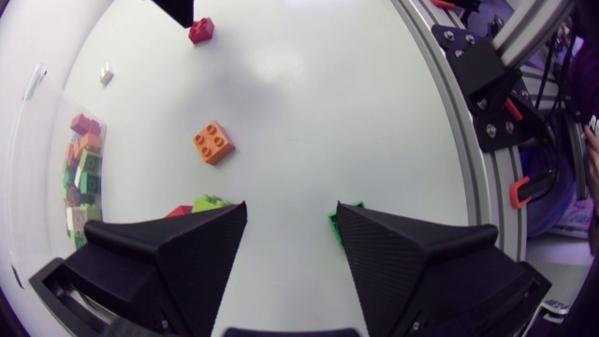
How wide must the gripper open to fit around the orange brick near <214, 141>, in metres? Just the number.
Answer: 0.033
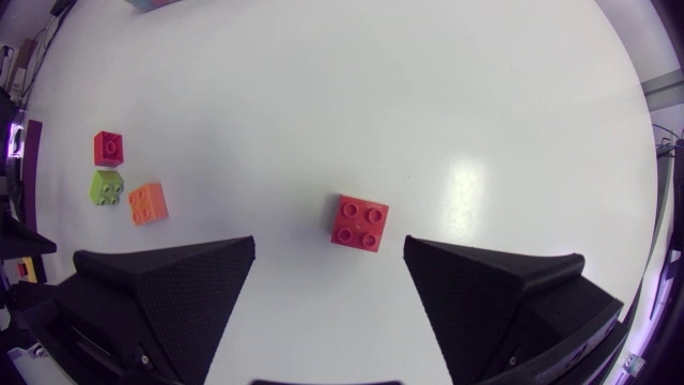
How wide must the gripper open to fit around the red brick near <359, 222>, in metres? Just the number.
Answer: 0.032
